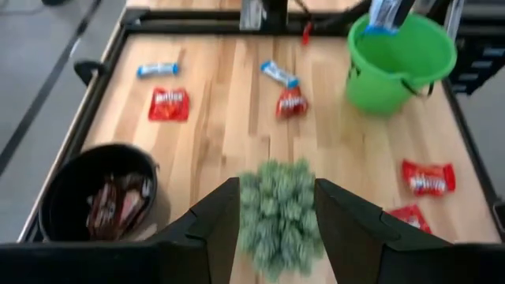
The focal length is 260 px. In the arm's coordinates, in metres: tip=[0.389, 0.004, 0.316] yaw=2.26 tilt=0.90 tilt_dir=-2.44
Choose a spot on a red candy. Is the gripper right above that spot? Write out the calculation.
Red candy: pixel (430, 180)
Where the gripper would land: (268, 257)
Gap right in the picture ≈ 0.276 m
Gap up in the picture ≈ 0.129 m
Picture right, in the arm's axes = (cos(yaw), sin(yaw)) = (cos(2.26), sin(2.26)) = (-0.636, 0.772)
Picture up, in the arm's axes = (-sin(yaw), cos(yaw)) = (-0.772, -0.636)
Move = gap right * picture right + gap up * picture up = 0.276 * (-0.636, 0.772) + 0.129 * (-0.772, -0.636) = (-0.275, 0.131) m
New position = tip + move = (0.389, 0.004) + (-0.275, 0.131) = (0.114, 0.135) m
Length of the move = sqrt((-0.275)^2 + 0.131^2) = 0.305 m
Lined up (within 0.02 m)? 0.305 >= 0.02, so no
